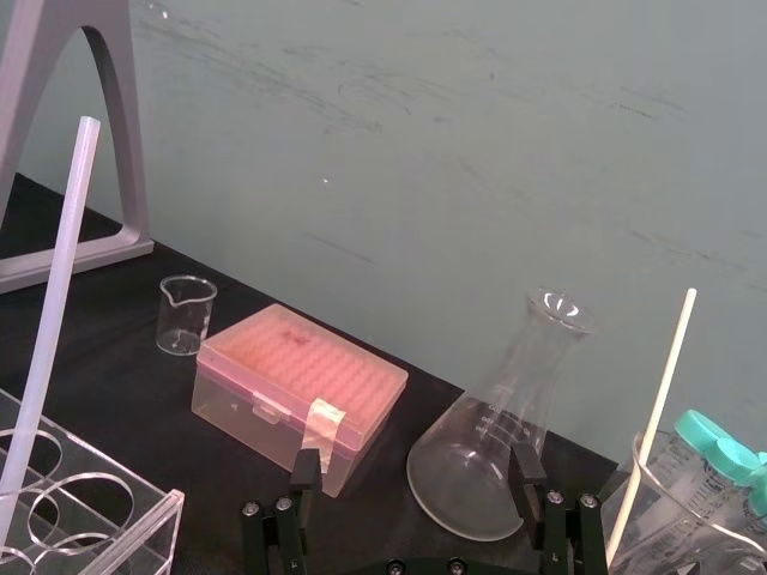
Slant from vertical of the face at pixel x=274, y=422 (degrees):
7 deg
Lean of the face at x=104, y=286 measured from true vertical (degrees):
90 deg
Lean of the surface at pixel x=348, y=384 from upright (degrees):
90 deg
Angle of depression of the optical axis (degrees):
24 deg
